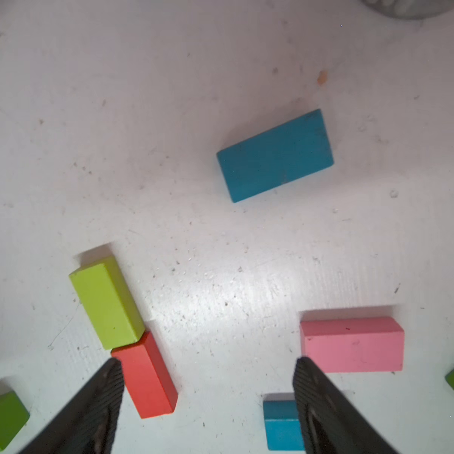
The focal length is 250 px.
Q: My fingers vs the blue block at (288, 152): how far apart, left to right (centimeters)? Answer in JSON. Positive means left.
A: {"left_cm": -4.1}
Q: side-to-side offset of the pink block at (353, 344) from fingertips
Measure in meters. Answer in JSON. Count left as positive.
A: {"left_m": -0.090}
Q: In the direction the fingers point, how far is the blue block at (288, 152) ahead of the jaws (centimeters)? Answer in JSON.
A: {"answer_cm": 8.2}
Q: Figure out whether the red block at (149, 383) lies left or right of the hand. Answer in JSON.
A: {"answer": "left"}
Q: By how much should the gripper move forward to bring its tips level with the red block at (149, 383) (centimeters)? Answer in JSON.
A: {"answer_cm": 6.1}
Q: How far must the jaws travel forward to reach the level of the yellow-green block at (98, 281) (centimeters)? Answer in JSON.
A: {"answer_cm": 7.9}
